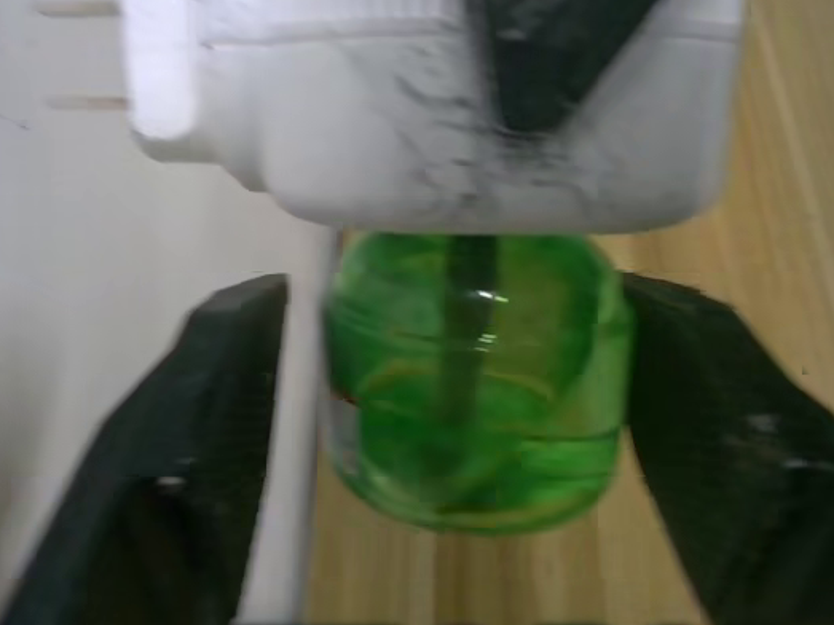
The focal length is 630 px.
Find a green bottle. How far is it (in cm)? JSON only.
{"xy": [480, 349], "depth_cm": 7.5}
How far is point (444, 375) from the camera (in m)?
0.077
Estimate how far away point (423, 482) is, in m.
0.081
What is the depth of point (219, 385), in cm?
6.9
